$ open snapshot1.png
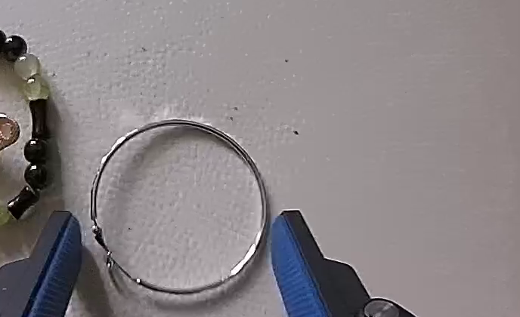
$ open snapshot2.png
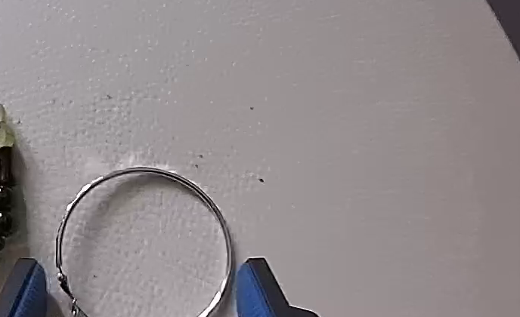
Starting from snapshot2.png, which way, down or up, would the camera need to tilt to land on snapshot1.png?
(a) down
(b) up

(a) down

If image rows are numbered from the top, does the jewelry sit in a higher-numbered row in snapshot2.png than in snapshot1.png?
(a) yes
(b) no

(a) yes

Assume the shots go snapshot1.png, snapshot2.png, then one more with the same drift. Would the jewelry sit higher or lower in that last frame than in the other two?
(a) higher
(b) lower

(b) lower

